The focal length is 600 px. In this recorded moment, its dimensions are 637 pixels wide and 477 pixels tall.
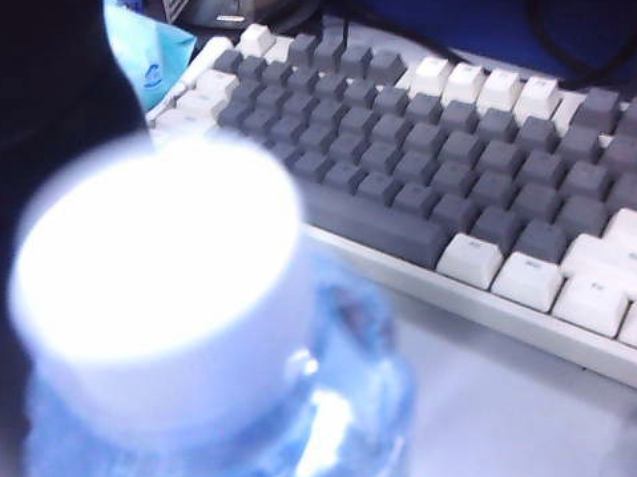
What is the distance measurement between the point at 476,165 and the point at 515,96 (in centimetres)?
5.8

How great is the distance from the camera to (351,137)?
334mm

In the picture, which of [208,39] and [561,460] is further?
[208,39]

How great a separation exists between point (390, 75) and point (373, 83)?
1.6cm

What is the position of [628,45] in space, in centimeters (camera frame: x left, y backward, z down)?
(-17.7, -35.8, -11.1)

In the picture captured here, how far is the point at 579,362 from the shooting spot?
246mm

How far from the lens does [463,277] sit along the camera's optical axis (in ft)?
0.878

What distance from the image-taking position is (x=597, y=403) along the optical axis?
244 mm

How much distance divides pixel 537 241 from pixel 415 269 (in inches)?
2.09

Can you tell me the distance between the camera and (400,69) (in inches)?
14.74

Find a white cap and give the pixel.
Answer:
(161,265)

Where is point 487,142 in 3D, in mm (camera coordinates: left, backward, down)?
(-88, -323, -50)

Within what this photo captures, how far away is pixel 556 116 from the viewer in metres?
0.323

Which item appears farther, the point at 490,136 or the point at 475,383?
the point at 490,136

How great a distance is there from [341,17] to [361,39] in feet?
0.131

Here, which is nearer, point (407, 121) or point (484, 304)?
point (484, 304)

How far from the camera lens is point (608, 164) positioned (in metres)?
0.292

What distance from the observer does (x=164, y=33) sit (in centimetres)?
43.1
